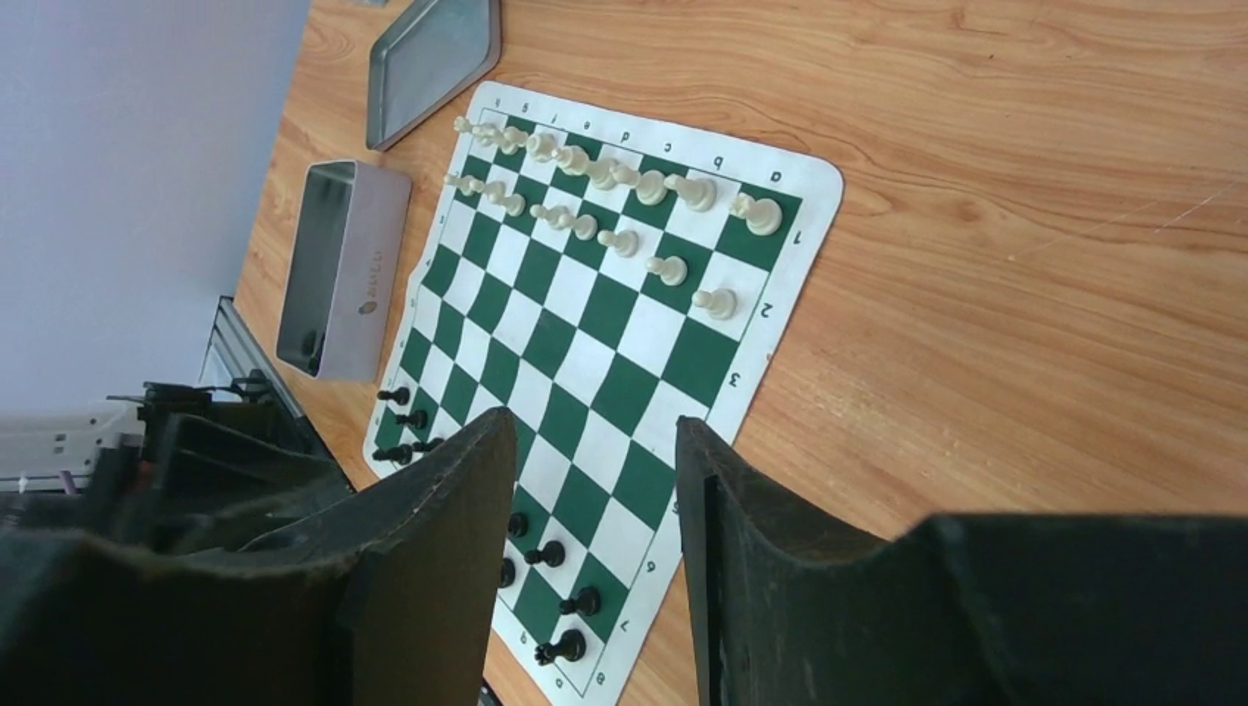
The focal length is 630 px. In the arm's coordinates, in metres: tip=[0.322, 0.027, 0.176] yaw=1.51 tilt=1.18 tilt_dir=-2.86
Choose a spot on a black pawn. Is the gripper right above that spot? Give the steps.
Black pawn: pixel (583, 603)
Spot straight below the gripper: (848, 440)
Error right in the image ≈ -0.157 m
Error up in the image ≈ -0.087 m
Image right, in the arm's axes = (cos(yaw), sin(yaw)) = (cos(1.51), sin(1.51)) = (0.061, 0.998)
Image up, in the arm's axes = (-sin(yaw), cos(yaw)) = (-0.998, 0.061)
Move = error right × image right + error up × image up = -0.157 × (0.061, 0.998) + (-0.087) × (-0.998, 0.061) = (0.077, -0.162) m
Target = tip + move = (0.322, 0.027) + (0.077, -0.162) = (0.399, -0.135) m
Distance to move = √(0.077² + (-0.162)²) = 0.179 m
Lined up (within 0.02 m)? 0.179 ≥ 0.02, so no
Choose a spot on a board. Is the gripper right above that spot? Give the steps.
Board: pixel (548, 331)
Spot straight below the gripper: (848, 440)
Error right in the image ≈ -0.192 m
Error up in the image ≈ 0.075 m
Image right, in the arm's axes = (cos(yaw), sin(yaw)) = (cos(1.51), sin(1.51)) = (0.061, 0.998)
Image up, in the arm's axes = (-sin(yaw), cos(yaw)) = (-0.998, 0.061)
Move = error right × image right + error up × image up = -0.192 × (0.061, 0.998) + 0.075 × (-0.998, 0.061) = (-0.087, -0.187) m
Target = tip + move = (0.322, 0.027) + (-0.087, -0.187) = (0.235, -0.160) m
Distance to move = √((-0.087)² + (-0.187)²) = 0.206 m
Lined up (within 0.02 m)? 0.206 ≥ 0.02, so no
